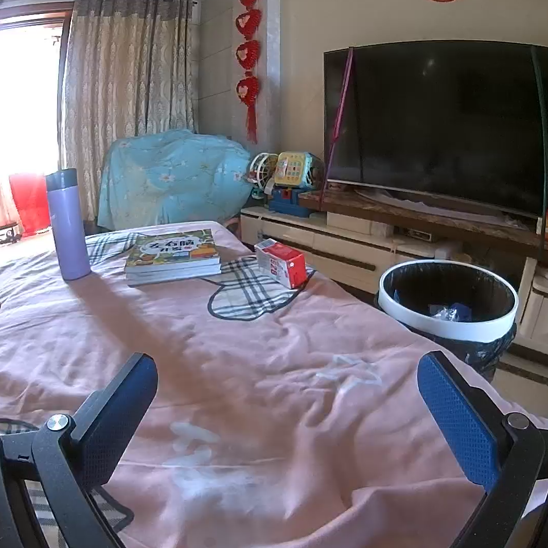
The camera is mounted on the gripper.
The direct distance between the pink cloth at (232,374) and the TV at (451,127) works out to 1296 mm.
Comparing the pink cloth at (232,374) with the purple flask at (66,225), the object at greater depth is the purple flask.
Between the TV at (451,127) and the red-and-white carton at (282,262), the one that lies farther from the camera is the TV.
